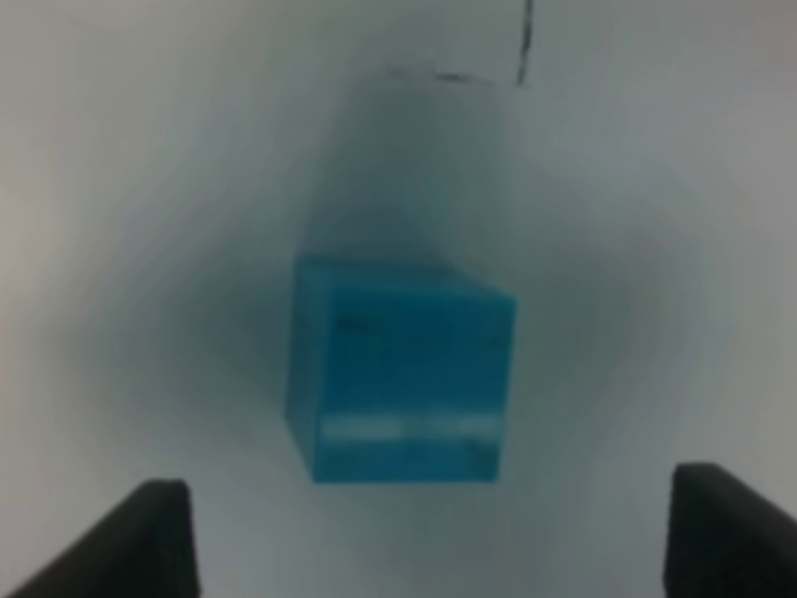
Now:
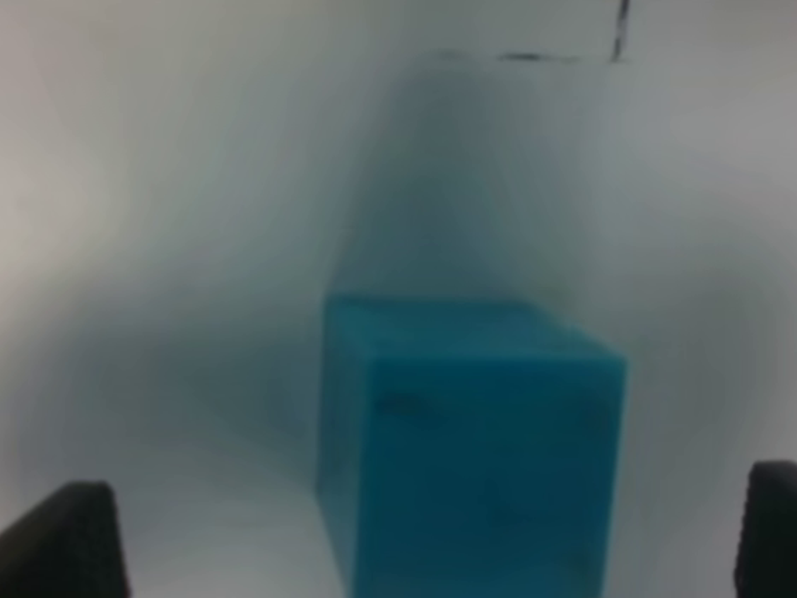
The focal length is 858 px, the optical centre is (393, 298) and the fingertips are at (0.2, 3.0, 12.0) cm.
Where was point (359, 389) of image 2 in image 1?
[325, 315]
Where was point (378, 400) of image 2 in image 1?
[336, 319]
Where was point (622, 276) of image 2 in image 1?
[526, 249]
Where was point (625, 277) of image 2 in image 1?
[528, 250]
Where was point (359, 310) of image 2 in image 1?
[323, 265]
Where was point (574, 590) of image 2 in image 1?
[475, 472]
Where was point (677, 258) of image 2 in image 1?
[569, 238]
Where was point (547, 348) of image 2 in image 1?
[462, 290]
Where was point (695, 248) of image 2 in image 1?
[584, 231]
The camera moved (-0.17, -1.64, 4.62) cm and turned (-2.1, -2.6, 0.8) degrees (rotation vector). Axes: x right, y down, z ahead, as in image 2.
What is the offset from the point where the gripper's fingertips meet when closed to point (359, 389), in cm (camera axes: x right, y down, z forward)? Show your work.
Same point in image 1: (325, 315)
Lens distortion: small
Without the rotation = (325, 315) rotated by (2.1, 2.6, -0.8) degrees = (364, 284)
Parallax in y = 284 − 389 = -105 px
Pixels from centre = 284 − 298 = -14 px
Depth = (focal length × move down − pixels from centre × move ahead) / parallax = (858 × (-1.64) − (-14) × 4.62) / (-105) = (-1407.12 − (-64.68)) / (-105) = -1342.44 / (-105) = 12.8 cm
Right of the camera = (x − centre x) × depth / focal length = (359 − 393) × 12.8 / 858 = -0.5 cm
Down from the camera = (y − centre y) × depth / focal length = (389 − 298) × 12.8 / 858 = 1.4 cm
From the fingertips = (right, down, depth) − fingertips = (-0.5, 1.4, 12.8) − (0.2, 3.0, 12.0) = (-0.7, -1.6, 0.8) cm
Would closing now pinch that exact spot? maybe
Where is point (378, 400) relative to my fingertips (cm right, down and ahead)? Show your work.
Same point in image 1: (336, 319)
Lens distortion: small
Without the rotation = (336, 319) rotated by (2.1, 2.6, -0.8) degrees = (375, 288)
Parallax in y = 288 − 400 = -112 px
Pixels from centre = 288 − 298 = -10 px
Depth = (focal length × move down − pixels from centre × move ahead) / parallax = (858 × (-1.64) − (-10) × 4.62) / (-112) = (-1407.12 − (-46.2)) / (-112) = -1360.92 / (-112) = 12.2 cm
Right of the camera = (x − centre x) × depth / focal length = (378 − 393) × 12.2 / 858 = -0.2 cm
Down from the camera = (y − centre y) × depth / focal length = (400 − 298) × 12.2 / 858 = 1.5 cm
From the fingertips = (right, down, depth) − fingertips = (-0.2, 1.5, 12.2) − (0.2, 3.0, 12.0) = (-0.4, -1.5, 0.2) cm
Would closing now pinch that exact spot? maybe
